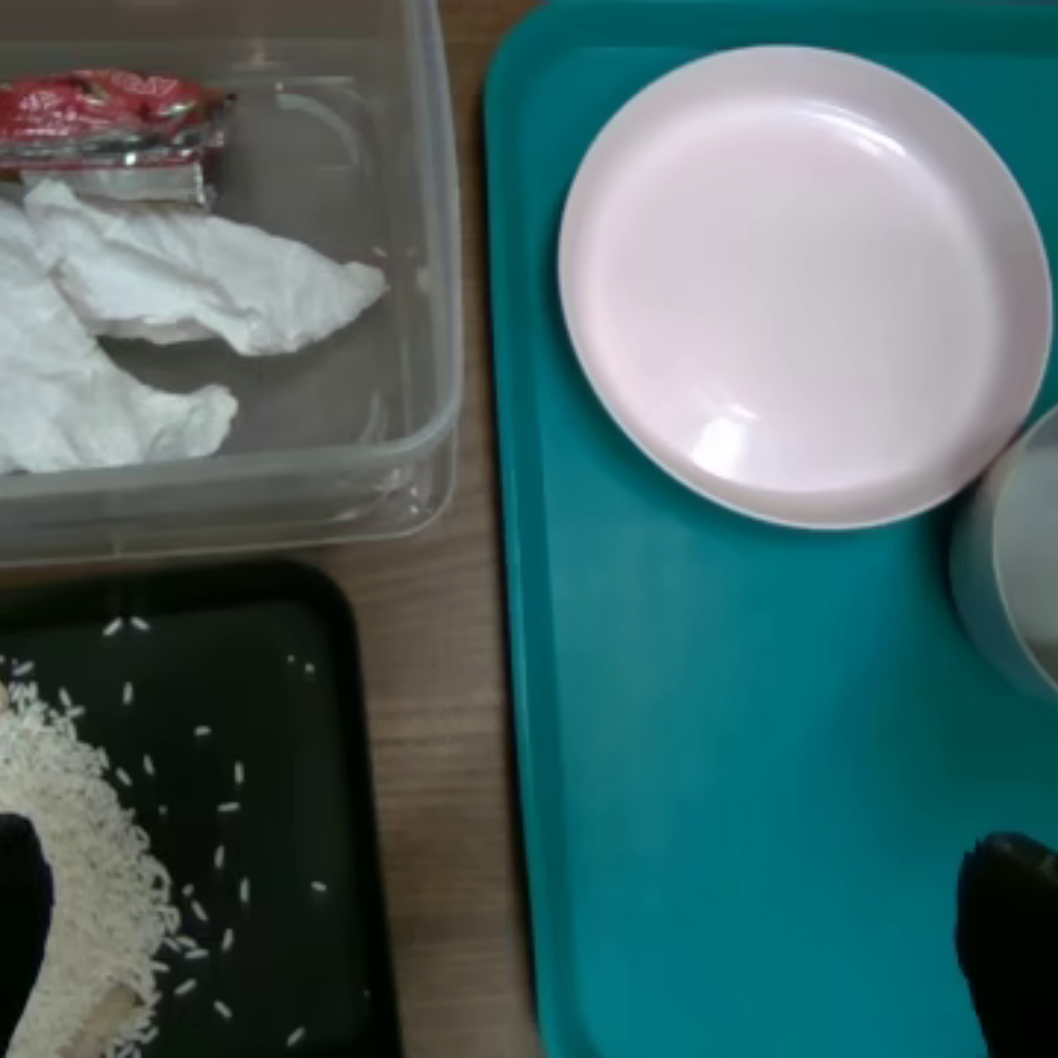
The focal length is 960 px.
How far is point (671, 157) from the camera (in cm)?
36.7
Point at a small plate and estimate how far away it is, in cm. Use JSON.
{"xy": [803, 263], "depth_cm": 37.0}
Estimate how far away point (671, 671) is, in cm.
33.9
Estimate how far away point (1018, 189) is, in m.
0.361
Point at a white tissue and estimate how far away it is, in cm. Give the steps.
Position in the image: (168, 274)
Edge pixels: (45, 252), (363, 310)
Size in the image = sqrt((363 - 45)^2 + (310 - 252)^2) = 323 px
Actual size: about 9.9 cm
Depth = focal length * actual size / size in the image = 960 * 9.9 / 323 = 29.4 cm
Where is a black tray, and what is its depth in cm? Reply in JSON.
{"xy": [242, 665], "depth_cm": 32.3}
